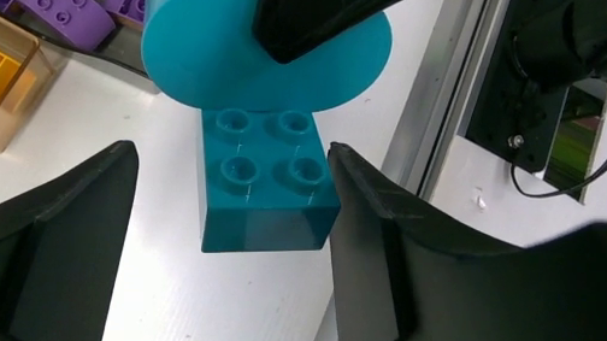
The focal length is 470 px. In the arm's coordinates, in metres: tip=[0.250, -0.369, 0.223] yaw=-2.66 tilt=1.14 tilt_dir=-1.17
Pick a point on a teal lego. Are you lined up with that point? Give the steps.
Teal lego: at (267, 194)
Going straight down, the gripper lands at: (220, 155)
Error right in the picture ≈ 0.006 m
Error up in the picture ≈ -0.014 m
Picture right, in the arm's axes = (cos(yaw), sin(yaw)) = (cos(-2.66), sin(-2.66)) = (-0.886, -0.463)
Picture up, in the arm's axes = (-sin(yaw), cos(yaw)) = (0.463, -0.886)
Move = error right · picture right + error up · picture up = 0.006 · (-0.886, -0.463) + (-0.014) · (0.463, -0.886) = (-0.012, 0.010) m
Goal = tip + move = (0.250, -0.369) + (-0.012, 0.010) = (0.238, -0.359) m
Length of the move = √((-0.012)² + 0.010²) = 0.016 m
Lined up (within 0.02 m)? 0.016 < 0.02, so yes
